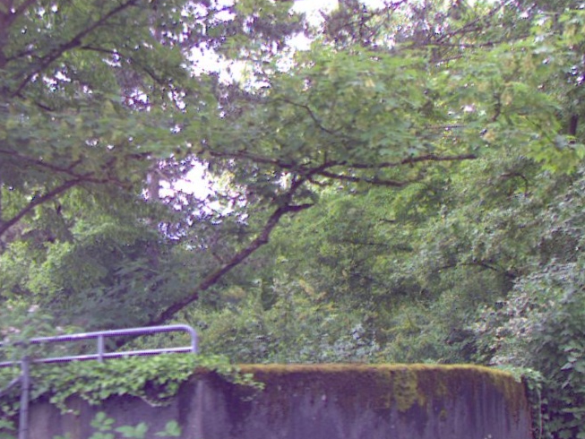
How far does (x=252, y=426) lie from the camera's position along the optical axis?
20.0 feet

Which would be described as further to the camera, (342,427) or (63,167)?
(63,167)

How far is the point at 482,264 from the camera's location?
1762 cm

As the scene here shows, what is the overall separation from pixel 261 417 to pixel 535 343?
6258mm

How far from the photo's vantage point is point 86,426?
5.92 m

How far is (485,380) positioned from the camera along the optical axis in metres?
8.69

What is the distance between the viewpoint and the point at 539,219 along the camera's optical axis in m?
14.3

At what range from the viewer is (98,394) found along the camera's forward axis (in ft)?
19.4

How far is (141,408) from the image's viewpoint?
5.87 meters

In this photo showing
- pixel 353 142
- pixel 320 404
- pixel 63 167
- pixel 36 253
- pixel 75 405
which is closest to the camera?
pixel 75 405

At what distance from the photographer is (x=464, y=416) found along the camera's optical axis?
8.24m

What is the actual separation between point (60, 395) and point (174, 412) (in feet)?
2.84

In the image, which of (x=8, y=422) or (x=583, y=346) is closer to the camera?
(x=8, y=422)

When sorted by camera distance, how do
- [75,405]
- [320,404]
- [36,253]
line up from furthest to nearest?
1. [36,253]
2. [320,404]
3. [75,405]

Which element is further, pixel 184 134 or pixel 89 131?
pixel 184 134

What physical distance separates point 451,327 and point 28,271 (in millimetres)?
11196

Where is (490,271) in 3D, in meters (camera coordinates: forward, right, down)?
(19.31, 3.87, 1.05)

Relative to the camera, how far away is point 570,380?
1138cm

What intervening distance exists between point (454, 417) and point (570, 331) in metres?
3.71

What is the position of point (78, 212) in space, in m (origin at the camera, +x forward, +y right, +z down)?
(21.77, -5.30, -0.21)

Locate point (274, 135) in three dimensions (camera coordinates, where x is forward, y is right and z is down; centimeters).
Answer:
(878, -21, -76)

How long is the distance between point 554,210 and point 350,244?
877 cm

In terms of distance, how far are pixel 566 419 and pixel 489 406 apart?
2.87 metres
